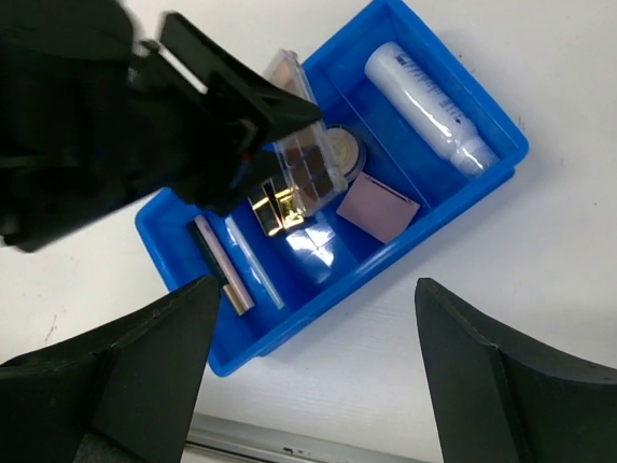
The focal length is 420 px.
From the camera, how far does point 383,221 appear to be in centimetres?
42.4

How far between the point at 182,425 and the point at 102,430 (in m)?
0.04

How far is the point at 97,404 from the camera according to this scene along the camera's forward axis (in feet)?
0.25

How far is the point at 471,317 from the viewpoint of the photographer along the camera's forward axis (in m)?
0.10

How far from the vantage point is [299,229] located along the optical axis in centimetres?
47.3

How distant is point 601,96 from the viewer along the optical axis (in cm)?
37.4

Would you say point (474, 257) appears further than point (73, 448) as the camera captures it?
Yes

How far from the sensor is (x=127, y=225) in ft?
1.88

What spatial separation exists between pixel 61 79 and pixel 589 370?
0.566ft

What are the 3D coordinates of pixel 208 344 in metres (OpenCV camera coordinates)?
(-0.033, 0.038, 0.143)

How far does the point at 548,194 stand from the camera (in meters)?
0.39

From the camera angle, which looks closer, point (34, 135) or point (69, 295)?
point (34, 135)

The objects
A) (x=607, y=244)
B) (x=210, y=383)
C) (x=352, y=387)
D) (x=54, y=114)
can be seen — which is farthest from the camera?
(x=210, y=383)

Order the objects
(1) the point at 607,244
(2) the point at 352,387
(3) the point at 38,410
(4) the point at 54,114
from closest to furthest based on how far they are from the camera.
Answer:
(3) the point at 38,410, (4) the point at 54,114, (1) the point at 607,244, (2) the point at 352,387

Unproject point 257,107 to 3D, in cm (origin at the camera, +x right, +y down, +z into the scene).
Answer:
(-3.0, -7.3, 25.1)

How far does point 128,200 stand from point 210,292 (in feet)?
0.37

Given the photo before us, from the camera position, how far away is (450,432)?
105mm

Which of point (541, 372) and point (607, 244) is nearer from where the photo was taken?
point (541, 372)

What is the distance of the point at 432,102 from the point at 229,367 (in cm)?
31.1

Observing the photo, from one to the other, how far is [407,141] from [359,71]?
89 millimetres

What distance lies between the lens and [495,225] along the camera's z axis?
1.312 ft

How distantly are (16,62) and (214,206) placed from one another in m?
0.16

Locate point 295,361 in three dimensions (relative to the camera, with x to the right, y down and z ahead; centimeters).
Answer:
(-1.4, 14.3, 46.6)
